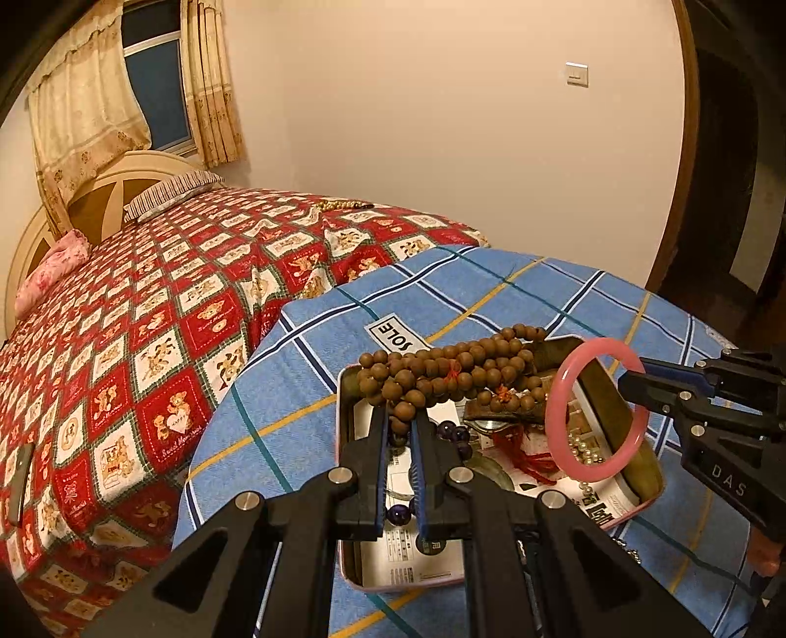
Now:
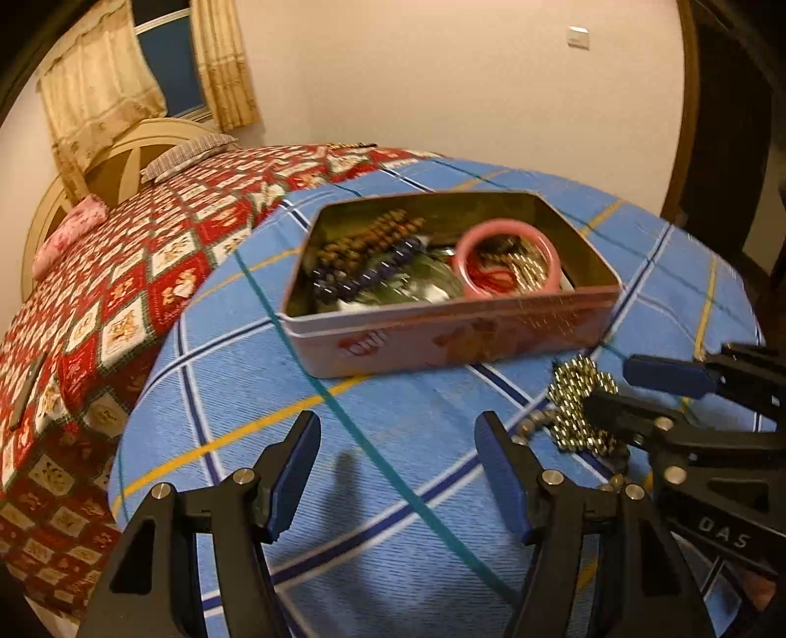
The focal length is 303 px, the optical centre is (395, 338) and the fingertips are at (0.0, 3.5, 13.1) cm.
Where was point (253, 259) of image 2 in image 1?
[259, 415]
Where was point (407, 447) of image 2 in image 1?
out of view
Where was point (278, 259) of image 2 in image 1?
[292, 422]
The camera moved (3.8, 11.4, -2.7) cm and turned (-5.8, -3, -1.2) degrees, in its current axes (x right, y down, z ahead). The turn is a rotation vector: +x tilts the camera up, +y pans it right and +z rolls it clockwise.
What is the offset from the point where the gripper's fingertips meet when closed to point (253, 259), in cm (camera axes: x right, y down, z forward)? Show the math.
Same point in image 1: (259, 415)
Lens distortion: too large to triangulate
Depth by eye ≈ 26.3 cm
Right of the camera ≈ -13.8 cm
Down from the camera ≈ -7.6 cm
Offset = (right, down, depth) - fingertips = (-13.8, -7.6, 26.3) - (0.0, 3.5, 13.1) = (-13.8, -11.1, 13.2) cm
If I closed now, would that point be between the fingertips? no
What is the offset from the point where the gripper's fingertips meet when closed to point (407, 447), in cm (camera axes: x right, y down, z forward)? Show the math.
Same point in image 1: out of view, so can't triangulate
Depth by eye ≈ 14.1 cm
Right of the camera ≈ 0.5 cm
Down from the camera ≈ 5.3 cm
Offset = (right, down, depth) - fingertips = (0.5, 5.3, 14.1) - (0.0, 3.5, 13.1) = (0.5, 1.8, 1.0) cm
If I closed now, would that point be between the fingertips? no
